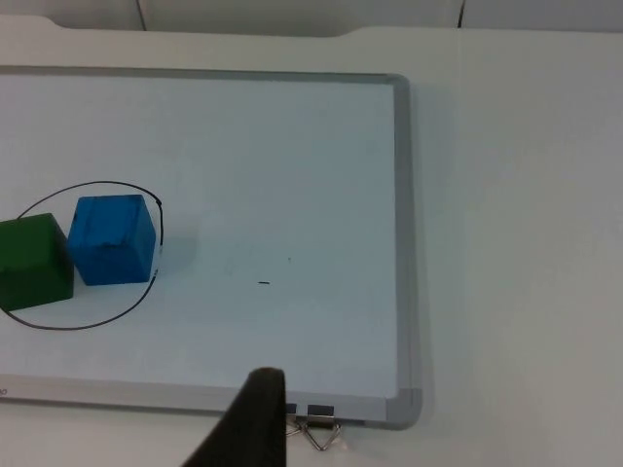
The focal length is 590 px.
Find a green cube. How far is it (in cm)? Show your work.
Pixel: (35, 263)
Edge pixels: (23, 218), (40, 303)
Size in pixels = √((40 - 23)² + (303 - 218)²) = 87 px
Physical size ≈ 6.6 cm
Distance from the camera = focal length · physical size / size in pixels = 590 · 6.6 / 87 = 44.8 cm
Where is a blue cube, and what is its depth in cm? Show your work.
Pixel: (111, 242)
Edge pixels: (109, 195), (113, 283)
Size in pixels = √((113 - 109)² + (283 - 195)²) = 88 px
Physical size ≈ 6.8 cm
Distance from the camera = focal length · physical size / size in pixels = 590 · 6.8 / 88 = 45.6 cm
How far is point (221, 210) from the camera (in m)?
0.52
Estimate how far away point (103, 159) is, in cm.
56.9
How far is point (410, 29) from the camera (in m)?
0.71
